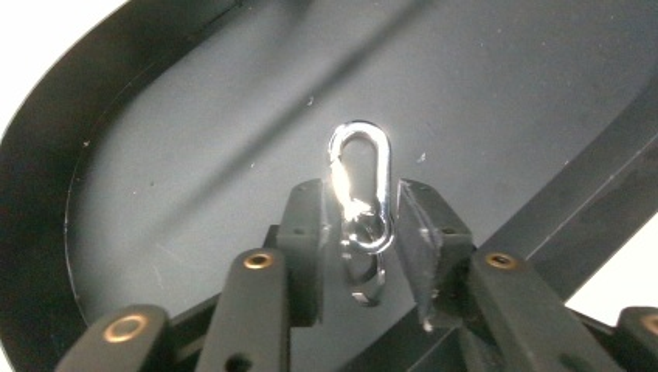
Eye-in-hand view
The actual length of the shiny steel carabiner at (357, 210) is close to 4.9 cm.
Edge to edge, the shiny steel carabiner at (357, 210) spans 2.0 cm.
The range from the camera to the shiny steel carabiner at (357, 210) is 10.9 cm.
